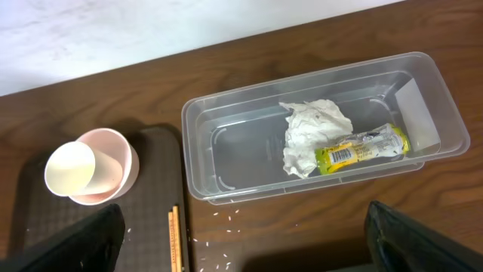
Which gripper side, right or left, should face away from the white tissue for a sideways push, as the camera sees it?
left

Would pulling the white tissue to the right bring it closer to the centre of the photo?
no

